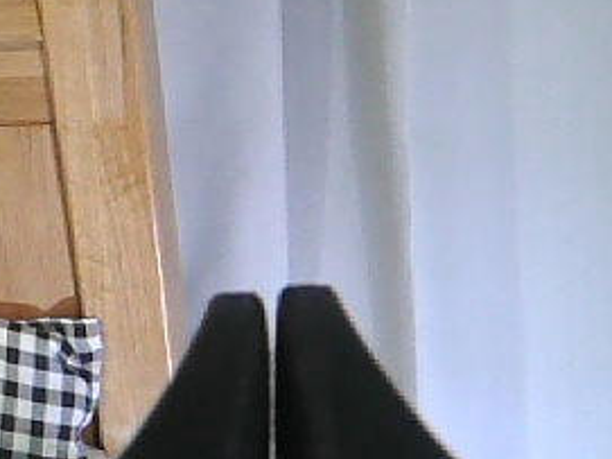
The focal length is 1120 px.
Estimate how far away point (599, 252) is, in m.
0.84
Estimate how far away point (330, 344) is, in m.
0.10
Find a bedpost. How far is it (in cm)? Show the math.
Location: (91, 46)
Edges: (44, 50), (152, 39)
Apparent size = sqrt((152 - 44)**2 + (50 - 39)**2) = 109 px
Physical size ~ 6.9 cm
Depth = focal length * physical size / apparent size = 1120 * 6.9 / 109 = 70.9 cm
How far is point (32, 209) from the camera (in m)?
0.75
